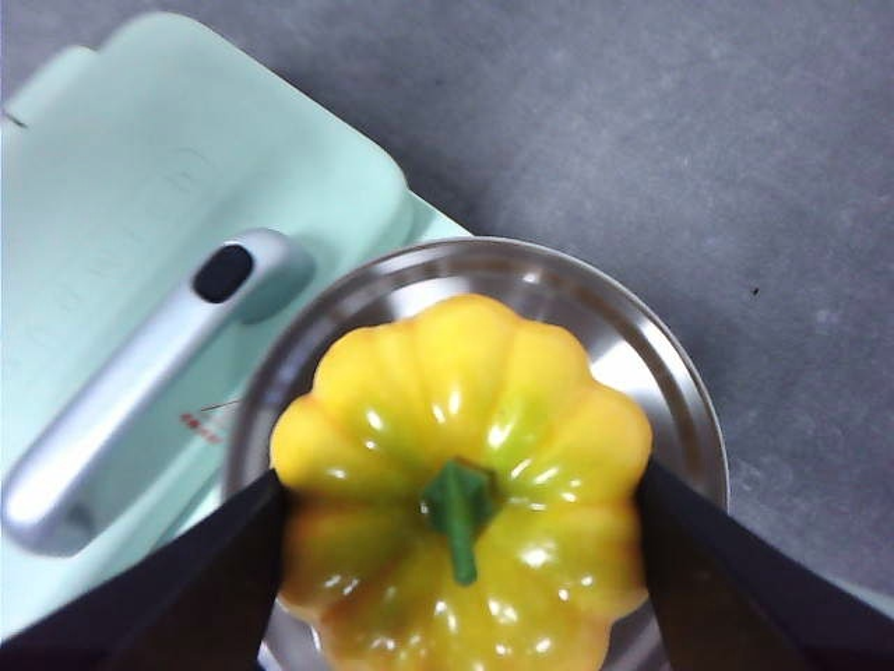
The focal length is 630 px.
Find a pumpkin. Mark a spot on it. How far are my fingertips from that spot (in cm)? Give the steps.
Where the fingertips would meet: at (463, 484), depth ≈ 12.3 cm
Pumpkin: at (461, 482), depth ≈ 10.3 cm
Ahead = object depth − fingertip depth = 10.3 − 12.3 = -2.0 cm
Right of the fingertips ≈ 0.0 cm
Down from the fingertips ≈ -0.5 cm
Total distance = √(ahead² + right² + down²) = √((-2.0)² + 0.0² + (-0.5)²) = 2.1 cm
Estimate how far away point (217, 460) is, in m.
0.262
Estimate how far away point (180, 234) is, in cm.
26.7
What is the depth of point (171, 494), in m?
0.251
